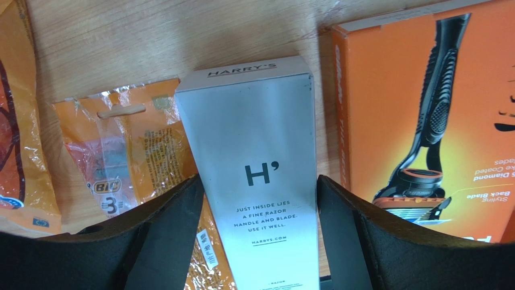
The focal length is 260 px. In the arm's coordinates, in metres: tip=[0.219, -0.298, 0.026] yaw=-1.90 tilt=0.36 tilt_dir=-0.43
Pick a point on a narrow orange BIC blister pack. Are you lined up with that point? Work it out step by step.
Narrow orange BIC blister pack: pixel (29, 208)
Where the gripper would land: (259, 180)
Offset right in the picture ≈ -0.140 m
Offset up in the picture ≈ -0.021 m
Picture right, in the arm's axes = (cos(yaw), sin(yaw)) = (cos(-1.90), sin(-1.90)) = (-0.323, -0.946)
Picture up, in the arm's axes = (-sin(yaw), cos(yaw)) = (0.946, -0.323)
Move = offset right × picture right + offset up × picture up = -0.140 × (-0.323, -0.946) + (-0.021) × (0.946, -0.323) = (0.025, 0.139) m
Target = tip + move = (0.219, -0.298) + (0.025, 0.139) = (0.244, -0.159) m
Length of the move = √(0.025² + 0.139²) = 0.141 m
Lined up (within 0.02 m)? 0.141 ≥ 0.02, so no
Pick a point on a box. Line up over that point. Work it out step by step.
Box: pixel (246, 103)
Where the gripper would land: (259, 180)
Offset right in the picture ≈ -0.007 m
Offset up in the picture ≈ 0.054 m
Picture right, in the arm's axes = (cos(yaw), sin(yaw)) = (cos(-1.90), sin(-1.90)) = (-0.323, -0.946)
Picture up, in the arm's axes = (-sin(yaw), cos(yaw)) = (0.946, -0.323)
Move = offset right × picture right + offset up × picture up = -0.007 × (-0.323, -0.946) + 0.054 × (0.946, -0.323) = (0.053, -0.011) m
Target = tip + move = (0.219, -0.298) + (0.053, -0.011) = (0.272, -0.309) m
Length of the move = √(0.053² + (-0.011)²) = 0.054 m
Lined up to begin with (within 0.02 m)? 0.054 ≥ 0.02, so no
